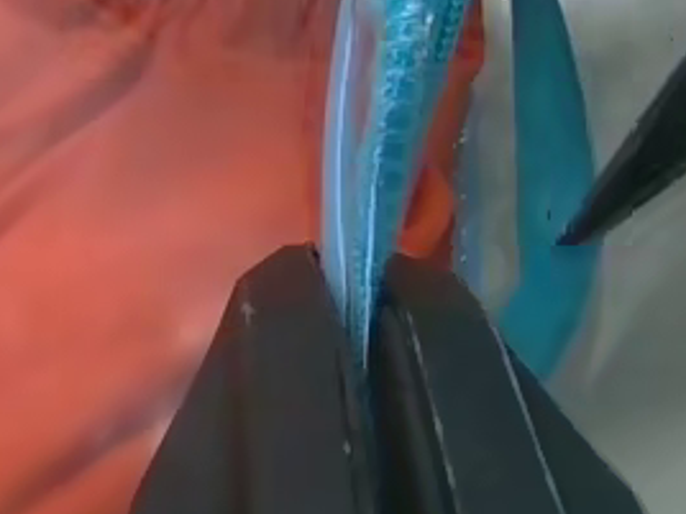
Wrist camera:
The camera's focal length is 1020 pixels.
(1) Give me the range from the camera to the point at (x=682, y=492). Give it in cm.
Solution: 16.4cm
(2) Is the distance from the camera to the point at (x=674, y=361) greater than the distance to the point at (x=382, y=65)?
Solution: yes
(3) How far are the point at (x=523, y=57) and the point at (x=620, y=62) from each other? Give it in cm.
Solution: 4.5cm
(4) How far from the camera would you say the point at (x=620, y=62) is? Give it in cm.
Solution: 21.7cm
